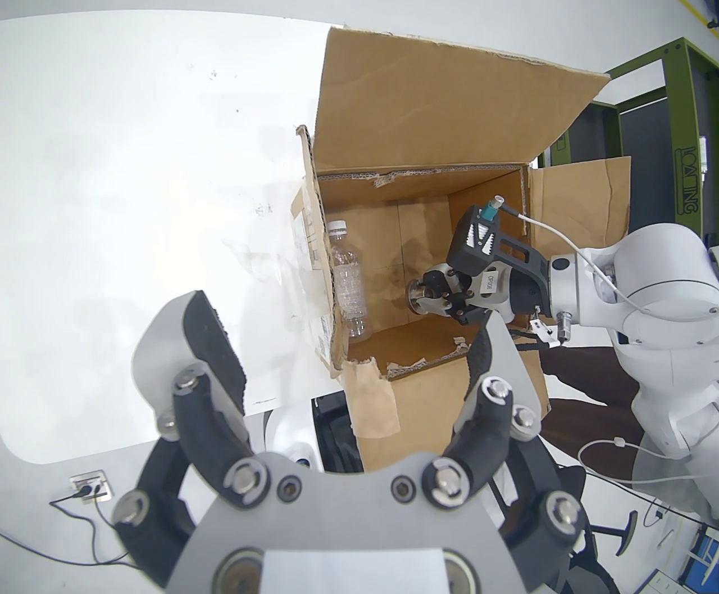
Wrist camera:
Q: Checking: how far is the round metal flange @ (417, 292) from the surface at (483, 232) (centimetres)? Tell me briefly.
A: approx 16.5 cm
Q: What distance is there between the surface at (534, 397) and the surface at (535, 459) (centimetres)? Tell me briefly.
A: Roughly 1.9 cm in a straight line.
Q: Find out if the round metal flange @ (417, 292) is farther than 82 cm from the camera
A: nope
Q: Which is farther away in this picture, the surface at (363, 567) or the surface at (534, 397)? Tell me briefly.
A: The surface at (534, 397) is the more distant one.
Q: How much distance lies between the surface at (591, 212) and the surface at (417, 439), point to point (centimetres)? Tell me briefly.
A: Around 37.6 cm, point to point.
